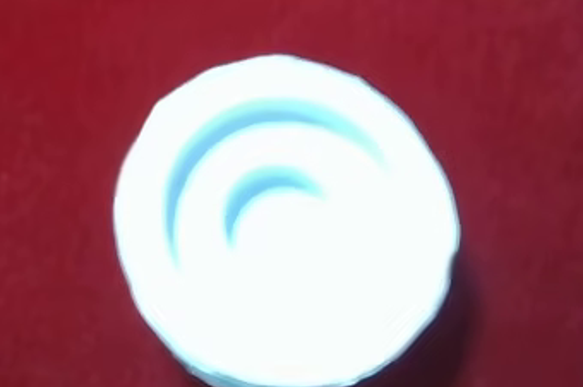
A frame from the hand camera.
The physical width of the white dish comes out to one hundred four millimetres.
